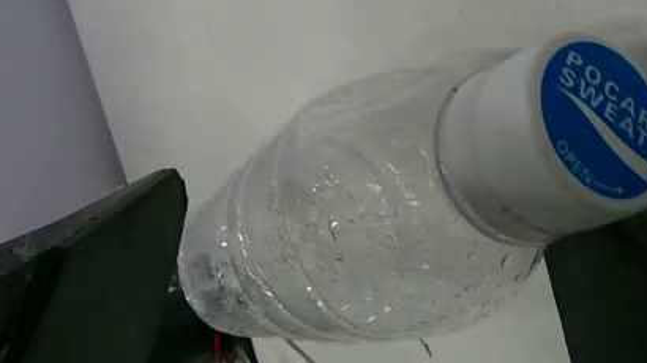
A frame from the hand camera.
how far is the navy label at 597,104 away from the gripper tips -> 69 mm
